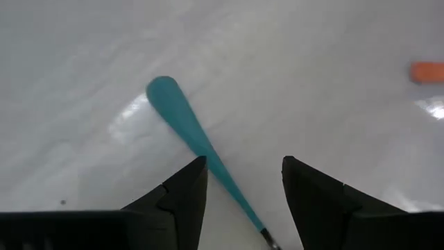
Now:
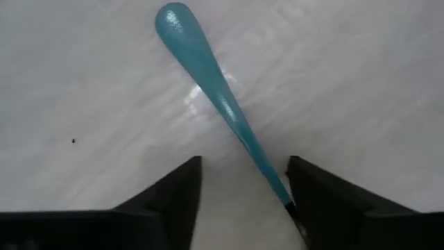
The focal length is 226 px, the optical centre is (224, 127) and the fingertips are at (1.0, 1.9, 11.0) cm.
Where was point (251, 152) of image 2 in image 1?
[230, 192]
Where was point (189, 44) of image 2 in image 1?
[176, 107]
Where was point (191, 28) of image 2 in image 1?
[177, 96]
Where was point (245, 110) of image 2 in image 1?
[224, 159]
